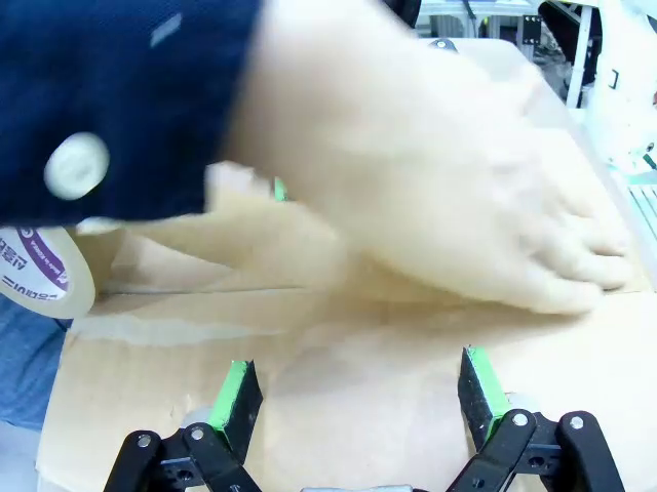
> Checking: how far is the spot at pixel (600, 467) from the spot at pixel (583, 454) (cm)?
0.6 centimetres.
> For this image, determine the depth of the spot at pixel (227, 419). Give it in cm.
11.0 centimetres.
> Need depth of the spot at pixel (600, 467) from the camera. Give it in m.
0.061 metres.
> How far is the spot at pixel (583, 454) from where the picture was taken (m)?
0.066 metres.
